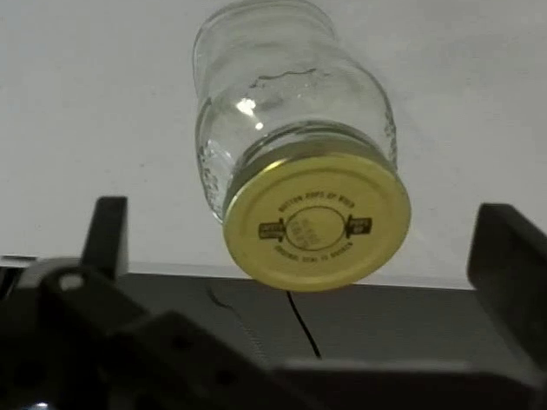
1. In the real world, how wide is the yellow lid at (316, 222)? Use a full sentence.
Edge to edge, the yellow lid at (316, 222) spans 65mm.
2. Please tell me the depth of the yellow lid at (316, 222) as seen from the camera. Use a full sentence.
The distance from the camera to the yellow lid at (316, 222) is 224mm.
